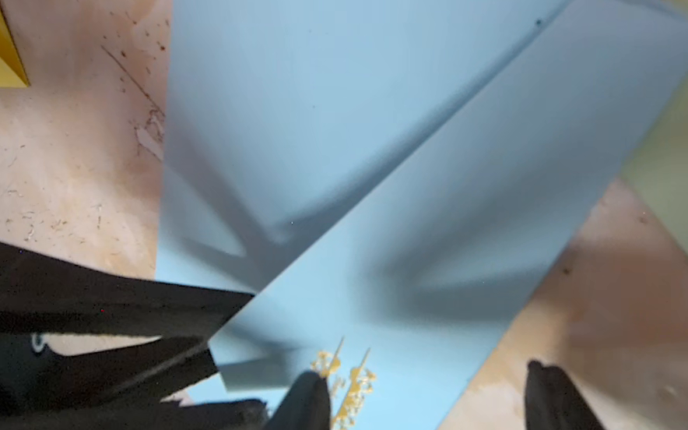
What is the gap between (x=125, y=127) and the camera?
0.627 ft

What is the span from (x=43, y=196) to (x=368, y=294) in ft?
0.700

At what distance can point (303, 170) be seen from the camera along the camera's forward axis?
134mm

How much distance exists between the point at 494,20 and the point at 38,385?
0.484 feet

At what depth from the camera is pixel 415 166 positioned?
102 millimetres

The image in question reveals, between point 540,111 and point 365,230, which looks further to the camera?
point 365,230

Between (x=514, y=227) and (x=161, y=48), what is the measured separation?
11.3 cm

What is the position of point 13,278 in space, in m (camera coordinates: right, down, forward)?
(-0.072, 0.011, 0.136)

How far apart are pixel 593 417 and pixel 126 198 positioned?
7.19 inches

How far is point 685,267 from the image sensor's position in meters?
0.079

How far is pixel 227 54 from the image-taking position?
134 millimetres

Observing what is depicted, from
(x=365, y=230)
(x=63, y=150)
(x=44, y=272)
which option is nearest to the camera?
(x=365, y=230)

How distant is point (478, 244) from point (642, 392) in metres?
0.038

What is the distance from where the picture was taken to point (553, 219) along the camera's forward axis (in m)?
0.089

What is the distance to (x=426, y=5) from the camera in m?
0.088

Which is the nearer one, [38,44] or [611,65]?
[611,65]

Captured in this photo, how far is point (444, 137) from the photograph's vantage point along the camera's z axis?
0.311 feet

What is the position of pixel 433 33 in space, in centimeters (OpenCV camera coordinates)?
(1.6, -3.1, 9.0)

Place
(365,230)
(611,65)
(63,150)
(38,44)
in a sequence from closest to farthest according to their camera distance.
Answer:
(611,65) → (365,230) → (38,44) → (63,150)

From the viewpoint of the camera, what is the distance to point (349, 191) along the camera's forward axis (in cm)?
12.6

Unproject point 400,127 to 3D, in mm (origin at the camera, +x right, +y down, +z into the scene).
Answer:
(12, -17, 105)

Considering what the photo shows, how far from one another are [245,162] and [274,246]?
24mm
